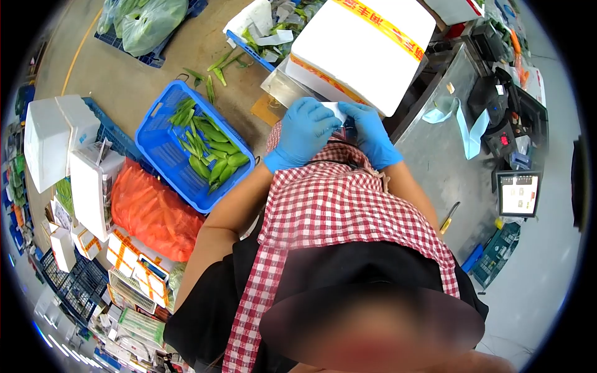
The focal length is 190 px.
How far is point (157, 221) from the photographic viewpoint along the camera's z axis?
929 millimetres

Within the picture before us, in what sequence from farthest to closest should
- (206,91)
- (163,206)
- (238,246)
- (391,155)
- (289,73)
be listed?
(206,91) → (163,206) → (289,73) → (391,155) → (238,246)

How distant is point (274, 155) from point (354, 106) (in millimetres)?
173

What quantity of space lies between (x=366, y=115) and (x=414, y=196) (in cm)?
16.8

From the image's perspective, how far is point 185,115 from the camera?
110.6 cm

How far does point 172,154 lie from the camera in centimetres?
111.2

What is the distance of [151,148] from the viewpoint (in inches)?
37.44

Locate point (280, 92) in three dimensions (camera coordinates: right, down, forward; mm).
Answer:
(-58, -387, 742)

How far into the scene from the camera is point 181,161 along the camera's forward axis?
1158 millimetres

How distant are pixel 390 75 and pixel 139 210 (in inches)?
54.86

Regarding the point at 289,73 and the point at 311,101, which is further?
the point at 289,73

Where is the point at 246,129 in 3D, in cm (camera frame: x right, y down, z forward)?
(-33.1, -37.4, 124.2)

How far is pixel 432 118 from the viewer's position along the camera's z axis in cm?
51.1

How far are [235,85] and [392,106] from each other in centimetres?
106.9

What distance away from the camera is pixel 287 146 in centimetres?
30.3

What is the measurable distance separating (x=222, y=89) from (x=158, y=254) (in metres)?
1.371

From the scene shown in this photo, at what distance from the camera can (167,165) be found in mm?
1009

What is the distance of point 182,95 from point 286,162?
1123 millimetres

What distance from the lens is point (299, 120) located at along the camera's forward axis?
0.933 feet

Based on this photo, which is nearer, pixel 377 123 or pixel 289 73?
pixel 377 123

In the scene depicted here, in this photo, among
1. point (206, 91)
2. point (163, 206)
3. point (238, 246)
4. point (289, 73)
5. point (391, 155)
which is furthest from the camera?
point (206, 91)

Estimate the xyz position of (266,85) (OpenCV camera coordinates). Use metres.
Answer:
(-0.117, -0.412, 0.714)

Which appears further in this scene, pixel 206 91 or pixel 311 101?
pixel 206 91
